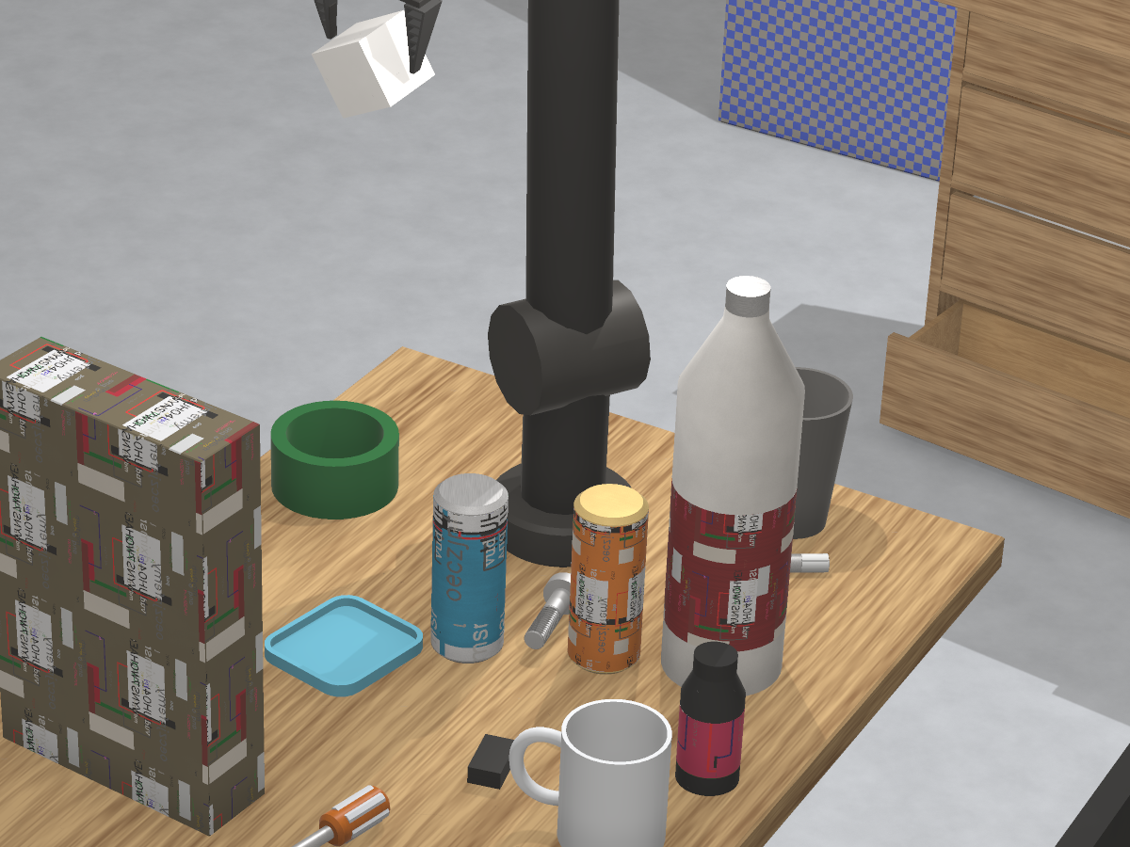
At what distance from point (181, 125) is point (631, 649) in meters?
2.31

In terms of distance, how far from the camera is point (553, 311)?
7.972ft

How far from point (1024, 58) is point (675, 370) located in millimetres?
596

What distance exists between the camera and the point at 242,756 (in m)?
2.22

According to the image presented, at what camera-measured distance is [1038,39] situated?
3.70 meters

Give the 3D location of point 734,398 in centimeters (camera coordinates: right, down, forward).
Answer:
(11.5, -1.7, 225.8)

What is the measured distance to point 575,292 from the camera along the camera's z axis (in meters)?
2.42

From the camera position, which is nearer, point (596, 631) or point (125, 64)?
point (596, 631)

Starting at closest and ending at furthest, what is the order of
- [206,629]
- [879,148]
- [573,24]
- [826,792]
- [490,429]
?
[206,629] → [573,24] → [490,429] → [826,792] → [879,148]

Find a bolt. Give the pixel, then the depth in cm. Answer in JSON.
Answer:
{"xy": [550, 610], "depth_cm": 242.6}

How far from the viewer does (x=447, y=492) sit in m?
2.35

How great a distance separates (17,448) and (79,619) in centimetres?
12.5

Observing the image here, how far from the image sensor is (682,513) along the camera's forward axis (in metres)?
2.32

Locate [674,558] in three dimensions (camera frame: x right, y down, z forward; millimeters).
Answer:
(77, 95, 2347)

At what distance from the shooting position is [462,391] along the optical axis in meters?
2.74

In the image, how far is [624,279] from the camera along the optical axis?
421.6cm

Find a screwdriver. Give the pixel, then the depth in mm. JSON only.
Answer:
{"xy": [349, 818], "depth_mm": 2205}

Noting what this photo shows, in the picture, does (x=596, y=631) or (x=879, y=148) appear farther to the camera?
(x=879, y=148)

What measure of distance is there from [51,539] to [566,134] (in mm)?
474
